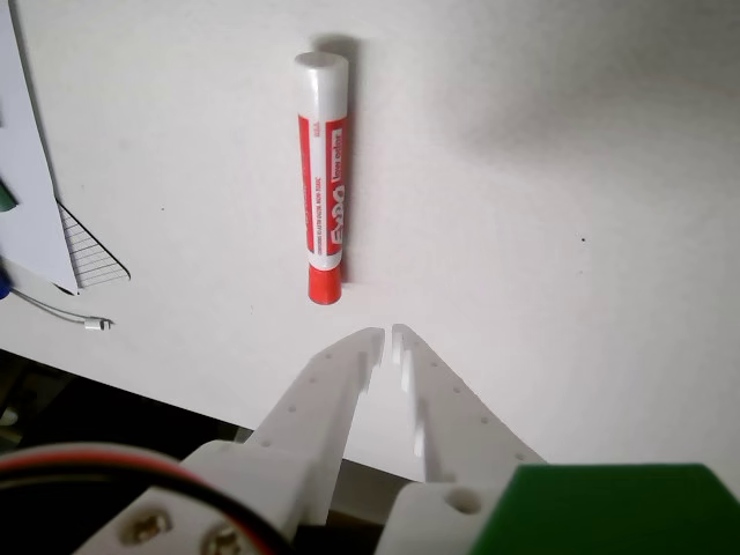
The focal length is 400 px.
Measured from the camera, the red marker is 15.6 centimeters away.
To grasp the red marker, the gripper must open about 1.7 centimeters.
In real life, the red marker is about 11.5 centimeters long.
